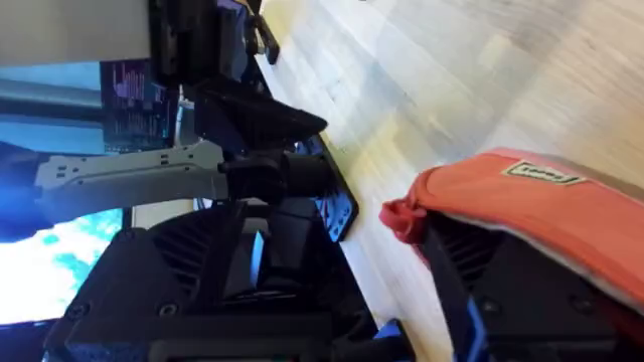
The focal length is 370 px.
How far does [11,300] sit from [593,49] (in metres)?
3.133

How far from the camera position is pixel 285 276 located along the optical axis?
156.4 cm

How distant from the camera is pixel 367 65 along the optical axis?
0.456 m

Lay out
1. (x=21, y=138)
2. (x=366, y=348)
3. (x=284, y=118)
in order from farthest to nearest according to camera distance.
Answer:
(x=21, y=138) > (x=366, y=348) > (x=284, y=118)

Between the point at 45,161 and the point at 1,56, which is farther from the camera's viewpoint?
the point at 45,161

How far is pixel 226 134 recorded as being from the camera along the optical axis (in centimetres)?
28.5

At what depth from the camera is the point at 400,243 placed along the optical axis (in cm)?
38.8

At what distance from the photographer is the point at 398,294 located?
15.28 inches

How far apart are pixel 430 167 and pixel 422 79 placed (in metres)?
0.090

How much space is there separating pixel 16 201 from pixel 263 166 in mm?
254

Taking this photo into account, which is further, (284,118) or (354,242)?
(354,242)

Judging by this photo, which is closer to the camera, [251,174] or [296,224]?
[251,174]

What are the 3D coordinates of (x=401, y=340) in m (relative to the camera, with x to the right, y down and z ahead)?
(0.076, 0.167, 0.372)

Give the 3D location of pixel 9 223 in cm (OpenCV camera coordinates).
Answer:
(-32.6, 4.9, 37.8)

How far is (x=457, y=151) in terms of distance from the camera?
32.5 cm

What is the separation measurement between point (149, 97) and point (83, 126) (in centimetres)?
50.1

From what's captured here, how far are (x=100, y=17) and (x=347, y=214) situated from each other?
327 mm

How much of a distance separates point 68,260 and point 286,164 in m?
2.651

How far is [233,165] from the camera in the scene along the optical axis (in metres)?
0.435

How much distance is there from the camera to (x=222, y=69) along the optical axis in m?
0.295

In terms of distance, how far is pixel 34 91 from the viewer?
1977 mm

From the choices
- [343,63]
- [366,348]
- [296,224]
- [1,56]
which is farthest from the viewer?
[296,224]

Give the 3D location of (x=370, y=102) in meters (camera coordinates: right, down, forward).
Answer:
(0.054, -0.090, 0.448)
